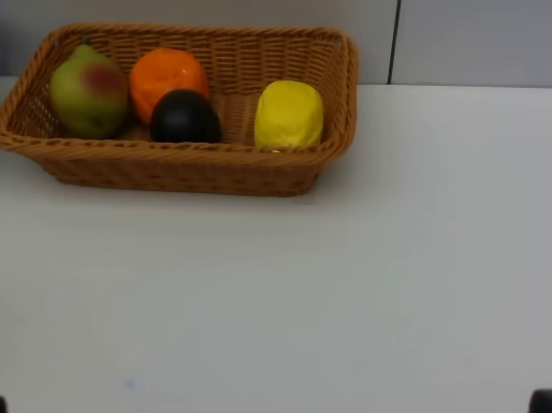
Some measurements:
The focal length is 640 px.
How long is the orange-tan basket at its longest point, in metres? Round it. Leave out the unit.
0.29

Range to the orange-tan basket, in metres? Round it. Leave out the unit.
0.52

